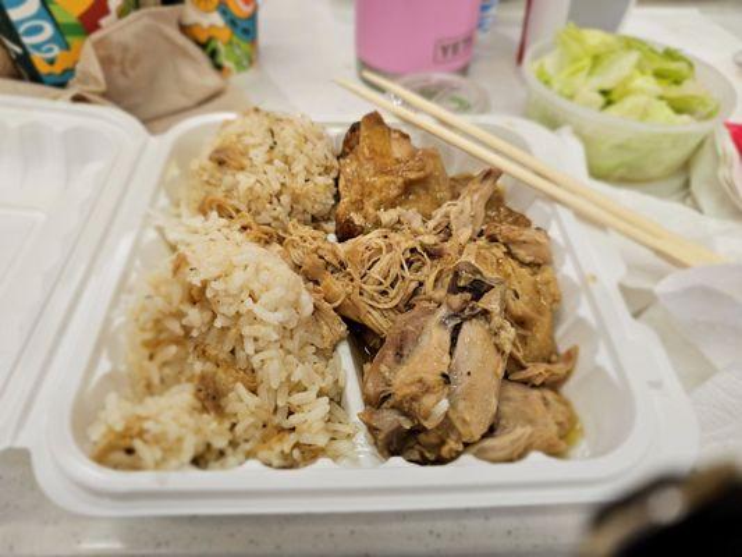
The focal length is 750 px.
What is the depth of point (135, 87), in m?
0.451
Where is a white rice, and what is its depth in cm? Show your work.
Position in the image: (234, 320)
Endpoints: (201, 465), (279, 114)
Size in pixels = √((279 − 201)² + (465 − 114)²) = 360 px
Actual size ≈ 14.5 cm
Distance = focal length × actual size / size in pixels = 750 × 14.5 / 360 = 30.2 cm
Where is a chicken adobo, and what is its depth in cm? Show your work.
Position in the image: (440, 305)
Endpoints: (354, 124), (515, 458)
Size in pixels = √((515 − 354)² + (458 − 124)²) = 371 px
Actual size ≈ 16.1 cm
Distance = focal length × actual size / size in pixels = 750 × 16.1 / 371 = 32.5 cm
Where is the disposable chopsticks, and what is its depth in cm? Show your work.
Position in the image: (535, 173)
Endpoints: (337, 81), (719, 262)
Size in pixels = √((719 − 337)² + (262 − 81)²) = 423 px
Actual size ≈ 20.1 cm
Distance = focal length × actual size / size in pixels = 750 × 20.1 / 423 = 35.6 cm
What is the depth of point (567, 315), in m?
0.335
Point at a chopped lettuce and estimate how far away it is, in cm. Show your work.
Position in the image: (624, 77)
Endpoints: (536, 60), (717, 103)
Size in pixels = √((717 − 536)² + (103 − 60)²) = 186 px
Actual size ≈ 11.3 cm
Distance = focal length × actual size / size in pixels = 750 × 11.3 / 186 = 45.6 cm
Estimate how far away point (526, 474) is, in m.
0.272
